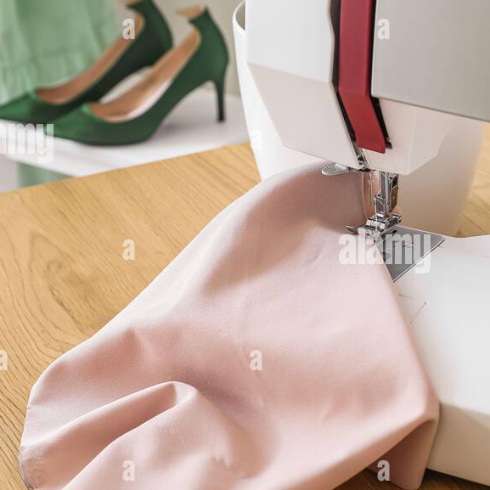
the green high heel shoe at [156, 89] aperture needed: 0.08 metres
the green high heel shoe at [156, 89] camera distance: 1.52 metres
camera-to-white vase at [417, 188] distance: 0.98 metres
